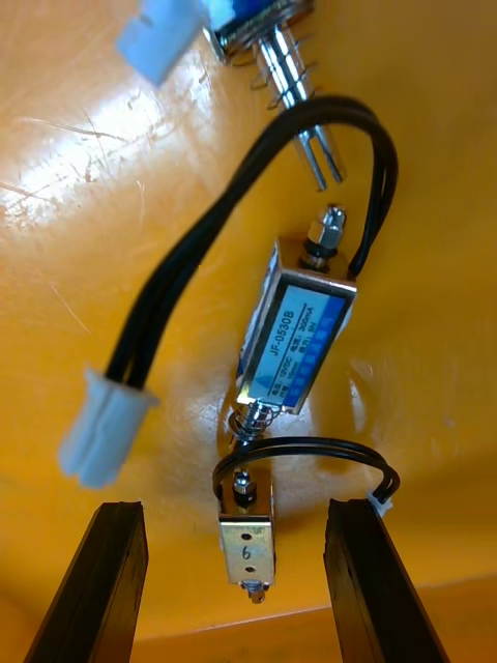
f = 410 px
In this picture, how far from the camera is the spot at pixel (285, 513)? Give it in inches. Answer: 4.7 inches
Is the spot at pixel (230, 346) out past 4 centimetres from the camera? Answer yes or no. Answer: Yes
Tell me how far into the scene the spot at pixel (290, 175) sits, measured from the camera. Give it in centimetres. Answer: 7.3 centimetres
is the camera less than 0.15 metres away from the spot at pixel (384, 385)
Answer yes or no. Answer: Yes
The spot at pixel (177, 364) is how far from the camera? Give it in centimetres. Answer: 9.5 centimetres
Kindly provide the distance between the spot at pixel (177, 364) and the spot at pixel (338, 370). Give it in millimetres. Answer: 37 millimetres
